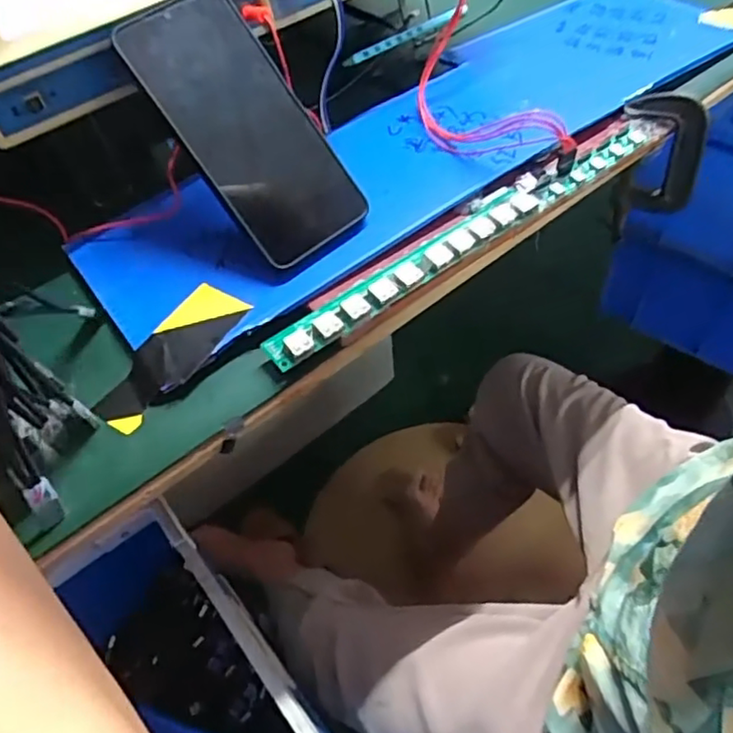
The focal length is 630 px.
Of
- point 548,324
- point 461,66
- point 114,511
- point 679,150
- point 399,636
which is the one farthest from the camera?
point 548,324

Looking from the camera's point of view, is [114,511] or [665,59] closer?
[114,511]

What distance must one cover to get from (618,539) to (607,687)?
0.145 metres

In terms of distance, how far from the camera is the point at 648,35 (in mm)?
534

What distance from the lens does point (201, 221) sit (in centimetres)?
41.1

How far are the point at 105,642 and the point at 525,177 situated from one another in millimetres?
605

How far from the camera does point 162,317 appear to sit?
1.247 feet

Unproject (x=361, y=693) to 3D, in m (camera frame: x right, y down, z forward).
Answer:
(-0.004, 0.286, 0.553)

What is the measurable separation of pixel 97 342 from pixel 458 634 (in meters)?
0.403

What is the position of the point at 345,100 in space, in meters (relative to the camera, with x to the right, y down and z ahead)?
(-0.018, -0.224, 0.534)

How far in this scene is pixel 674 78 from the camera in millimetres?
501

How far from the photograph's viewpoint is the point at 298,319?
0.373 m

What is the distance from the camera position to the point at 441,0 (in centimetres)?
57.6

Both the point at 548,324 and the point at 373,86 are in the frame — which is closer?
the point at 373,86

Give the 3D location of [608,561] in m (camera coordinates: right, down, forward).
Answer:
(0.197, 0.159, 0.516)

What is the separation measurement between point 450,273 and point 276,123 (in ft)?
0.456

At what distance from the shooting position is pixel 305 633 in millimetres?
626

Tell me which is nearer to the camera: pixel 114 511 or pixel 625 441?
pixel 114 511

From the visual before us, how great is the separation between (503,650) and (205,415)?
36.0 cm

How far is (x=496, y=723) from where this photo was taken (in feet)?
1.618

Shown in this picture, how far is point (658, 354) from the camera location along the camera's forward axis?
123.2 centimetres

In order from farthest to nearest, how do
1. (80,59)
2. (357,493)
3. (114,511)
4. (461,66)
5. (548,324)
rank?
(548,324), (357,493), (461,66), (80,59), (114,511)

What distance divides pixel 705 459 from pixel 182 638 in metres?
0.515
